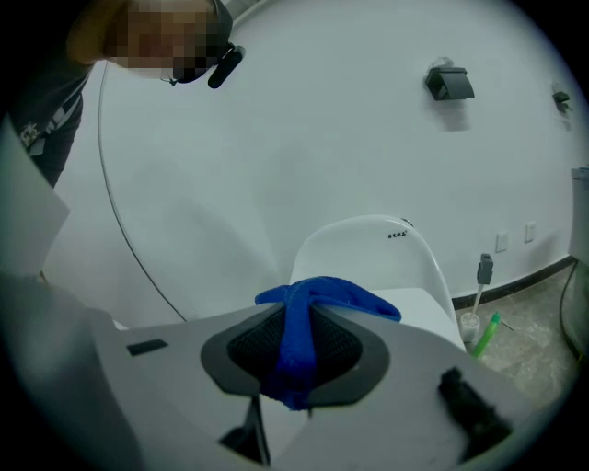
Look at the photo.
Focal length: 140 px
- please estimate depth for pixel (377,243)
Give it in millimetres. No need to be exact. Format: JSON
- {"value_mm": 339}
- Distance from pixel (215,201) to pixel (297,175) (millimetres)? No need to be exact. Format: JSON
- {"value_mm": 427}
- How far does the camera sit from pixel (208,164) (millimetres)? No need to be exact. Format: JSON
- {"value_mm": 588}
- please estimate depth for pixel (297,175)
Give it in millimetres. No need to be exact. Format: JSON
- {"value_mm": 669}
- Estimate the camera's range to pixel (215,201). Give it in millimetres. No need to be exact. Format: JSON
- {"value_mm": 614}
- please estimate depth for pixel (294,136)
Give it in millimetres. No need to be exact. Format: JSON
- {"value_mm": 613}
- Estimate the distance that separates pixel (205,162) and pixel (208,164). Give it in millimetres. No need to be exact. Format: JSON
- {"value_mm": 17}
